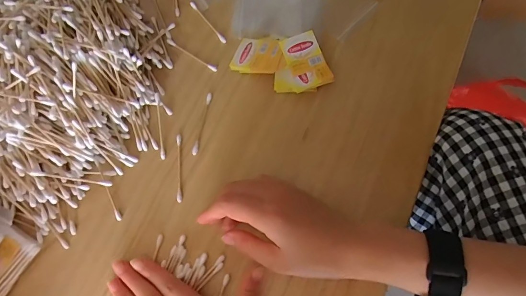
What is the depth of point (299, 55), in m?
0.388
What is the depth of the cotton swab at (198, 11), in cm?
42.4
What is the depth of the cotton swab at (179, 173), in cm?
37.2
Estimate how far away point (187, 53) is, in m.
0.411
